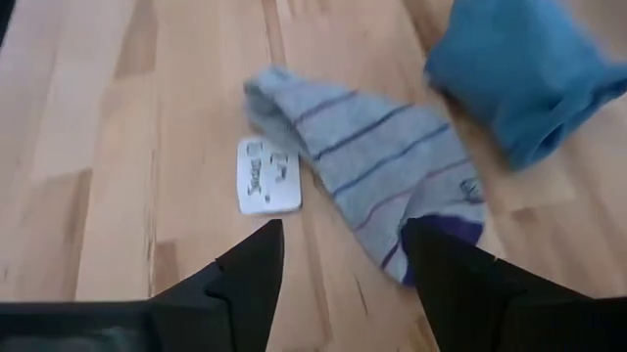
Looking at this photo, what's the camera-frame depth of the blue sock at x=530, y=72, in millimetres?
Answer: 144 mm
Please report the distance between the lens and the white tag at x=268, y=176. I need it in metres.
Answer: 0.183 m
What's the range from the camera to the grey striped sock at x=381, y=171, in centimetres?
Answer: 16.1 cm
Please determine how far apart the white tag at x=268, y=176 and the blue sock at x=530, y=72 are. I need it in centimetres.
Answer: 14.0 cm
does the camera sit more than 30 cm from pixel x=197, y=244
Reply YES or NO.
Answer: NO
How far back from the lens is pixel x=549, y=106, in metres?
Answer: 0.138 m
